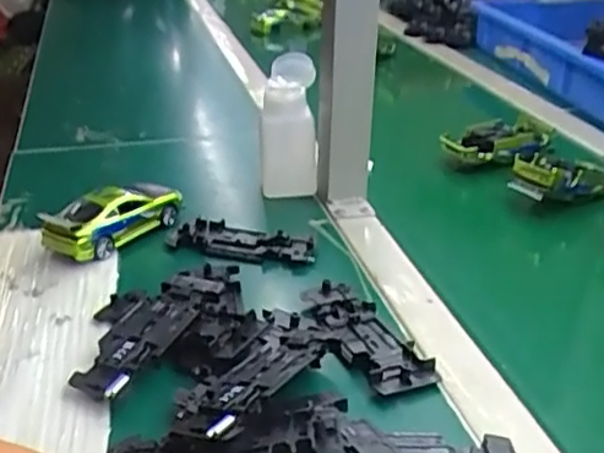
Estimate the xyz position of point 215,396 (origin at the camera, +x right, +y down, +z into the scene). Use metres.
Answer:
(-0.050, 0.098, 0.428)

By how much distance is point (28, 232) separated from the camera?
0.650 metres

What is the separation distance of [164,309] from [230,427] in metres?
0.143

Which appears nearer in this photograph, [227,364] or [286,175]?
[227,364]

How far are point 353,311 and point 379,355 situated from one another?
5.2cm

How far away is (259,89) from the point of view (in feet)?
4.026

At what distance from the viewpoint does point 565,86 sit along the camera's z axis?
102.5 cm

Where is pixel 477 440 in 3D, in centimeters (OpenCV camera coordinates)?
(9.7, 11.9, 41.1)

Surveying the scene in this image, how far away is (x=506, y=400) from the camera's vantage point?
47.3 cm

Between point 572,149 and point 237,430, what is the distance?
22.46 inches

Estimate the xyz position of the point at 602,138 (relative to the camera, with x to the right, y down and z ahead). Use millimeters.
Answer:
(356, -104, 881)

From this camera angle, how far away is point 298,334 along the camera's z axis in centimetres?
49.2

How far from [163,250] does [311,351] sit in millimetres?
214

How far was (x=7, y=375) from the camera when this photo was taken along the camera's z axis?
48.0 cm

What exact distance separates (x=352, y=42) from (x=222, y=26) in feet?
2.498

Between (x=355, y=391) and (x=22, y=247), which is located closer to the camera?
(x=355, y=391)

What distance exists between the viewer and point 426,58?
145.0 centimetres

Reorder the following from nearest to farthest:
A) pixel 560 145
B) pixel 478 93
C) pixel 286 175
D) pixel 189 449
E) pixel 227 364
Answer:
pixel 189 449 → pixel 227 364 → pixel 286 175 → pixel 560 145 → pixel 478 93

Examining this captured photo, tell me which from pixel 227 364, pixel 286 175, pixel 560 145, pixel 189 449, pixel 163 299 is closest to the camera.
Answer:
pixel 189 449

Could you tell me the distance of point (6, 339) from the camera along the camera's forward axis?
515 mm

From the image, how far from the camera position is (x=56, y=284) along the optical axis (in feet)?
1.887

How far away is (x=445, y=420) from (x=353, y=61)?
1.484 feet
